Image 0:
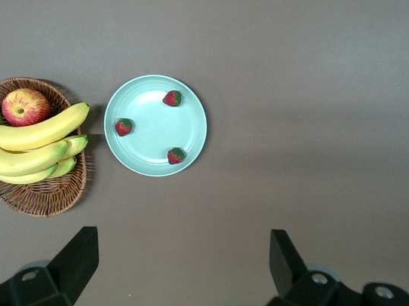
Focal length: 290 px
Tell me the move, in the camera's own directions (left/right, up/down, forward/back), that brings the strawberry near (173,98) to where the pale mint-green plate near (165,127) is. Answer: left: 20 mm; down: 54 mm; forward: 39 mm
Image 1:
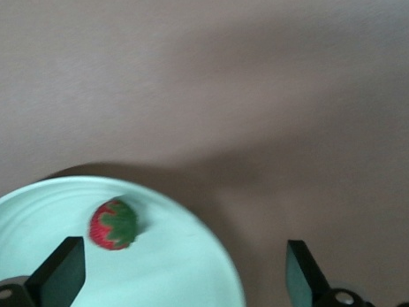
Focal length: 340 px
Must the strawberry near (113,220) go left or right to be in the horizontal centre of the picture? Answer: right
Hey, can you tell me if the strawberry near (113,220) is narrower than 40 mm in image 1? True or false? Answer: true
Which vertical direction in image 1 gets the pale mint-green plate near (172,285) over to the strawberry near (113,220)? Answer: up
